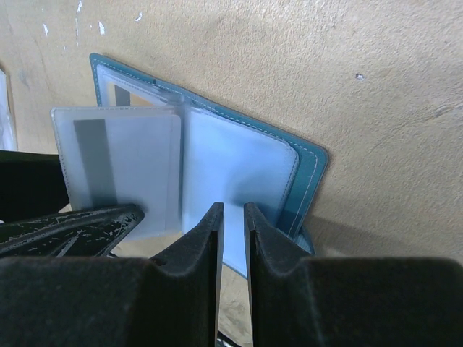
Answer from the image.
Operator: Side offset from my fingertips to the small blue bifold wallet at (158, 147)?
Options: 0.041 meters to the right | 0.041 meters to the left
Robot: 0.041 meters to the left
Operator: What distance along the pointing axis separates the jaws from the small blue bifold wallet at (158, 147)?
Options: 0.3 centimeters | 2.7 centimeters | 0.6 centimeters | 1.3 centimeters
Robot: 2.7 centimeters
